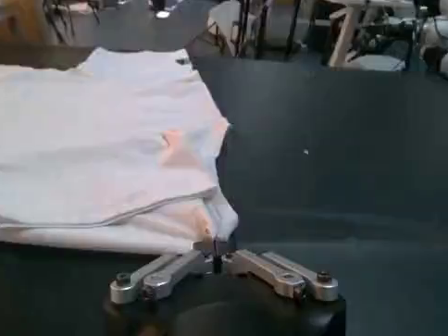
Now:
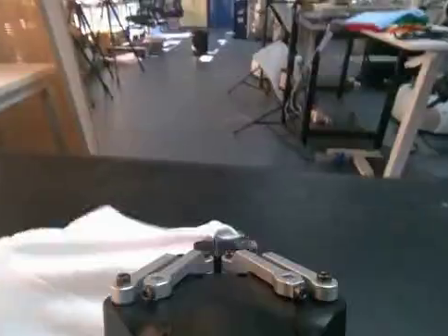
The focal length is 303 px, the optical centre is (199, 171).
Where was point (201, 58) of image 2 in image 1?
[158, 14]
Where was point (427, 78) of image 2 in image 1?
[348, 27]
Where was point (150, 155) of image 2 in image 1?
hidden
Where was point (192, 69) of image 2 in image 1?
[149, 24]
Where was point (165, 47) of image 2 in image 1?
[120, 0]
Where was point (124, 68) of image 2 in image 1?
[78, 18]
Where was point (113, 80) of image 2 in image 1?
[67, 28]
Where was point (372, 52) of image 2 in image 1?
[318, 17]
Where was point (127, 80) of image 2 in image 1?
[81, 30]
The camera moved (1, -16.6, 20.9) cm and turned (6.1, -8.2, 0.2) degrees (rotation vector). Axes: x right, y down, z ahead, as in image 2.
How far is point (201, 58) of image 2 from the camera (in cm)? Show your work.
Same point in image 1: (158, 14)
Lens distortion: small
With the camera's turn undone = (158, 14) rotated by (-6.1, 8.2, -0.2) degrees = (202, 54)
Parallax in y = 54 - 58 = -4 px, too small to triangulate
Depth by eye: about 468.1 cm
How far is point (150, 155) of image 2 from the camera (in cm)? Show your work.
Same point in image 1: hidden, so can't triangulate
Depth by eye: about 214.3 cm
